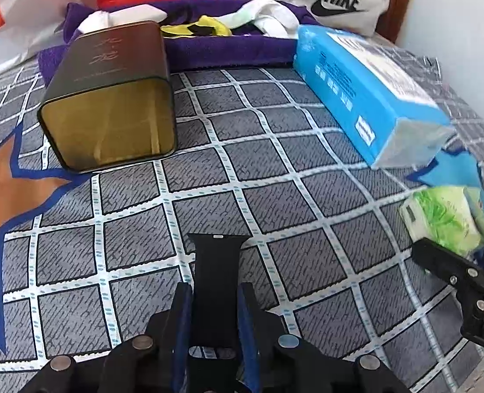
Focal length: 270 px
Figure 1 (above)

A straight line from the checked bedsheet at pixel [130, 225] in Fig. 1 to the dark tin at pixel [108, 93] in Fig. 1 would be 2.9 in long.
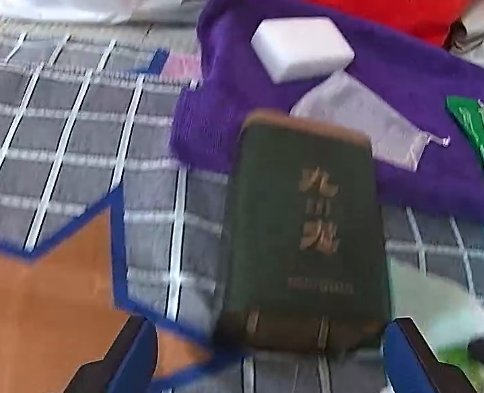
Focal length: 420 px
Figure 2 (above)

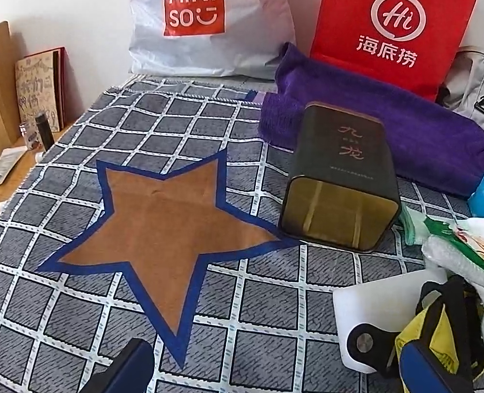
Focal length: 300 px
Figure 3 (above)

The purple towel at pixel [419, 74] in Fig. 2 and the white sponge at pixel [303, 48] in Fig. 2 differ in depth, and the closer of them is the white sponge.
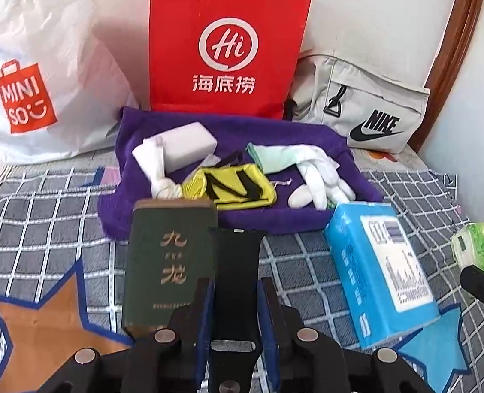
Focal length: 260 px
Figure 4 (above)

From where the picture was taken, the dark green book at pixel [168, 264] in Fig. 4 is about 7.6 in away.
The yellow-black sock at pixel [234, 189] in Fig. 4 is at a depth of 12.6 in.
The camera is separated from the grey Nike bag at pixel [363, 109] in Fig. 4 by 17.4 in.
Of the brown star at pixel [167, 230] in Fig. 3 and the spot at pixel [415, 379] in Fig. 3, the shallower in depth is the spot at pixel [415, 379] in Fig. 3.
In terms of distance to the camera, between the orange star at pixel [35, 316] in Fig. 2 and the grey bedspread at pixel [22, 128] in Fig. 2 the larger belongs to the grey bedspread.
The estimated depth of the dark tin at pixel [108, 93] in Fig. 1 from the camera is 4.9 in.
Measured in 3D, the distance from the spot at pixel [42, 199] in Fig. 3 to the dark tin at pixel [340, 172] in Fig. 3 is 9.9 in.
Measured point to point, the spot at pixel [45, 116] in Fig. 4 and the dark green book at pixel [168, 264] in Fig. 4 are 10.0 in apart.
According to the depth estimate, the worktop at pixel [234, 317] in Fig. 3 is 6.8 in from the camera.
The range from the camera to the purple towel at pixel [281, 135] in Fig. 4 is 17.4 in.
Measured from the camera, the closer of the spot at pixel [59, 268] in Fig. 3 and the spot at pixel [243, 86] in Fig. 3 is the spot at pixel [59, 268] in Fig. 3.
